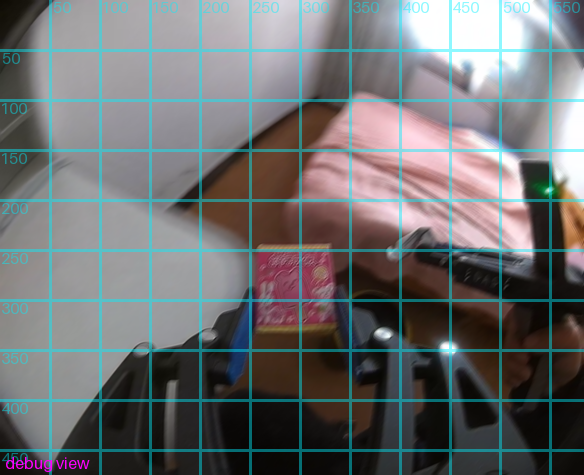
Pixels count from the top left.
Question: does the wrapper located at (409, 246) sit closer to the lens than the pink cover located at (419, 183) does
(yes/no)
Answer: Yes.

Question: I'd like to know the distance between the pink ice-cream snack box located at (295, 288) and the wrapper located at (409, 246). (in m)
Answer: Roughly 0.166 metres.

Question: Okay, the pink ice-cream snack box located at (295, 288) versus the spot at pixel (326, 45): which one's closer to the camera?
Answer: The pink ice-cream snack box located at (295, 288).

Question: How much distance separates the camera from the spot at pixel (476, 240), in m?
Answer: Roughly 0.682 metres.

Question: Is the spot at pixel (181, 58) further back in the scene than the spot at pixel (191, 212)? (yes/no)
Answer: No.

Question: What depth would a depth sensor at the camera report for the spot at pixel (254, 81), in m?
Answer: Roughly 1.091 metres.

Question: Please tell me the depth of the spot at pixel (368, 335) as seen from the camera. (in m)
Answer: Roughly 0.078 metres.

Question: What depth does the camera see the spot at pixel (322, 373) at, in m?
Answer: Roughly 0.693 metres.

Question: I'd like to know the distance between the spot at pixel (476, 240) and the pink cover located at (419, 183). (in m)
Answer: Roughly 0.350 metres.

